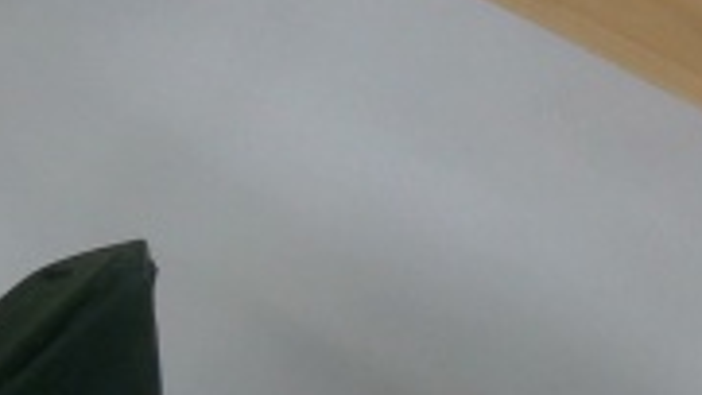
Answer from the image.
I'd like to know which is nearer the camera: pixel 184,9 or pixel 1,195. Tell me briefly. Pixel 1,195 is the nearer one.
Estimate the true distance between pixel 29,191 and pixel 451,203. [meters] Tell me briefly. Estimated: 0.125 metres.
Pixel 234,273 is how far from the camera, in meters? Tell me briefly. Roughly 0.244 metres.
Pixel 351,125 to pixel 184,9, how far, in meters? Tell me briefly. It's about 0.073 metres.
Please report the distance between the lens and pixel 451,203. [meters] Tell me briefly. 0.262 metres.
